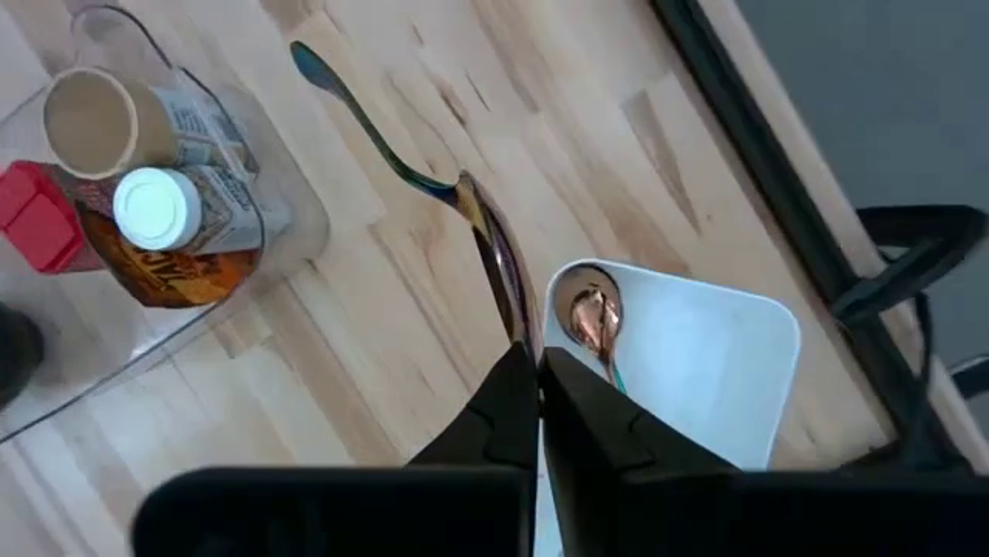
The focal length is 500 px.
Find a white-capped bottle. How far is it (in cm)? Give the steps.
Position in the image: (159, 209)
Edge pixels: (199, 166), (199, 252)
Span in pixels = 252 − 166 = 86 px
Real span ≈ 5.1 cm
Depth = focal length × real span ÷ span in pixels = 500 × 5.1 ÷ 86 = 29.7 cm
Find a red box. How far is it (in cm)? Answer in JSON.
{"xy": [33, 215], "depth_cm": 31.2}
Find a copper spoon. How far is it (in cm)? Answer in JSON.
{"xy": [589, 314], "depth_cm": 32.1}
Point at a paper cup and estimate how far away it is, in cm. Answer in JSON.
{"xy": [90, 118], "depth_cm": 27.1}
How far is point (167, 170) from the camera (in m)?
0.274
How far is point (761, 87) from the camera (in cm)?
32.0
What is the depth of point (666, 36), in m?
0.335
